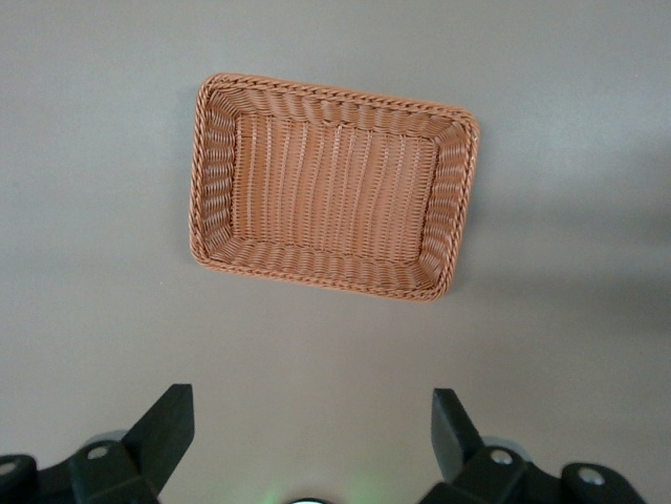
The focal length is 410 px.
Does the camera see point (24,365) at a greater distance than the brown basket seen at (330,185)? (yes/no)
yes
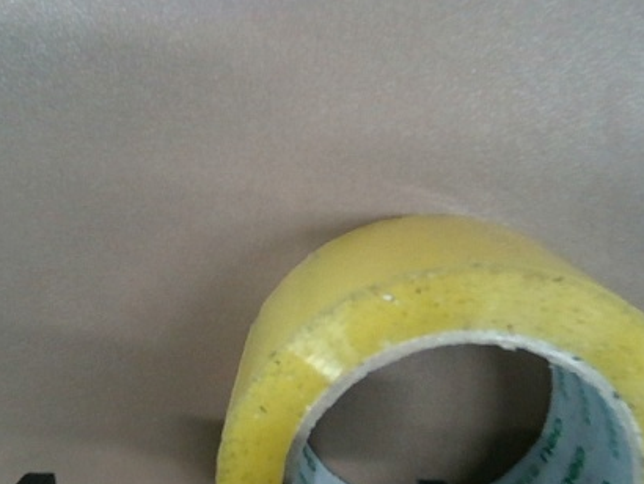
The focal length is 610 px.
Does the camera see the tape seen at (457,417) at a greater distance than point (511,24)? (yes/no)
yes
